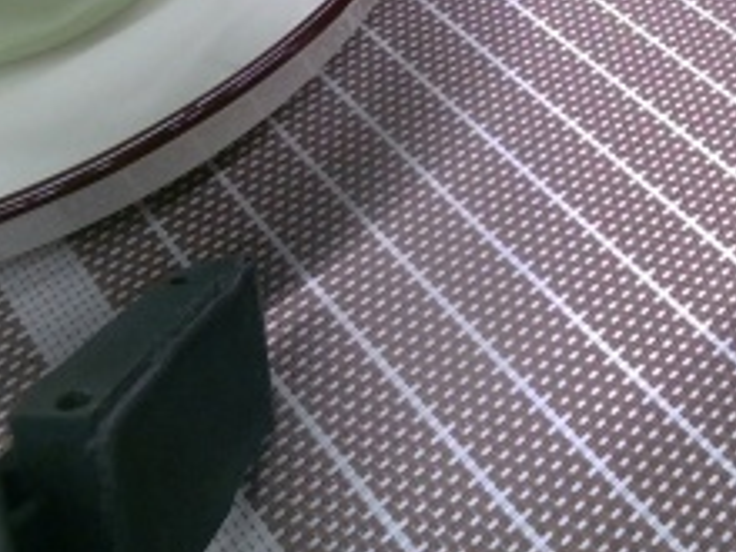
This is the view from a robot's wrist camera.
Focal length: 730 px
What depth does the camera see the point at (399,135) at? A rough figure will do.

12 centimetres

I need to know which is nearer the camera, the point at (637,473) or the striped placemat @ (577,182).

the point at (637,473)

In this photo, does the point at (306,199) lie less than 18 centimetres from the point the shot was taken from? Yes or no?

yes

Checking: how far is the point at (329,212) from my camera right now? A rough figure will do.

12 centimetres

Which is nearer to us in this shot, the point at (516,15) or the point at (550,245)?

the point at (550,245)

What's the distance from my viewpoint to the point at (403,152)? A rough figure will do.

12 centimetres

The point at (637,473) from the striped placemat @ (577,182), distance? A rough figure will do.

5 centimetres

